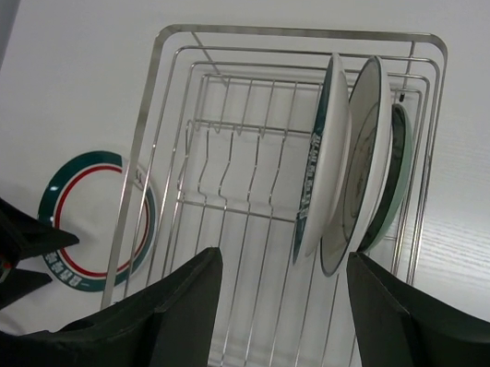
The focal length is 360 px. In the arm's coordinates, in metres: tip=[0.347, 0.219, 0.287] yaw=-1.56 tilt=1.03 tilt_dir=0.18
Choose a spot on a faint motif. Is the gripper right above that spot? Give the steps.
Faint motif: at (360, 164)
Going straight down, the gripper lands at: (332, 259)
Offset right in the image ≈ 0.026 m
Offset up in the image ≈ 0.070 m
Image right, in the arm's axes = (cos(yaw), sin(yaw)) = (cos(-1.56), sin(-1.56)) = (0.011, -1.000)
Image up, in the arm's axes = (-sin(yaw), cos(yaw)) = (1.000, 0.011)
Move = offset right × image right + offset up × image up = 0.026 × (0.011, -1.000) + 0.070 × (1.000, 0.011) = (0.070, -0.025) m
Goal = tip + move = (0.347, 0.219) + (0.070, -0.025) = (0.417, 0.194) m
Distance to move = √(0.070² + (-0.025)²) = 0.074 m
Lined up (within 0.02 m)? 0.074 ≥ 0.02, so no
